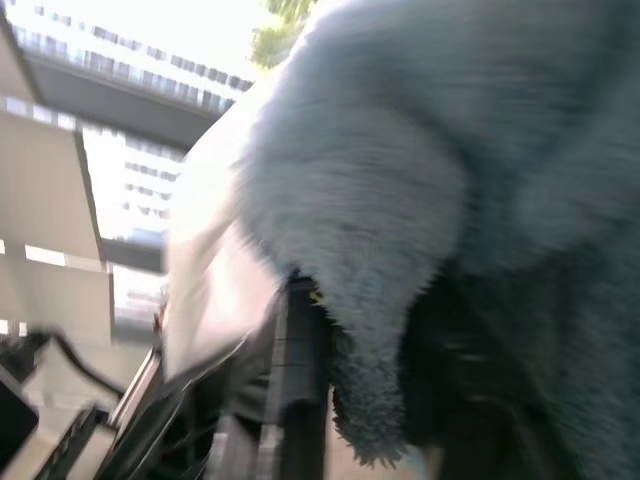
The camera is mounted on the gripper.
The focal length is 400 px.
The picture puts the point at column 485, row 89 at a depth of 6.3 cm.
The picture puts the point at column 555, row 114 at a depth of 6.1 cm.
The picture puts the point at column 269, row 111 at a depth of 7.7 cm.
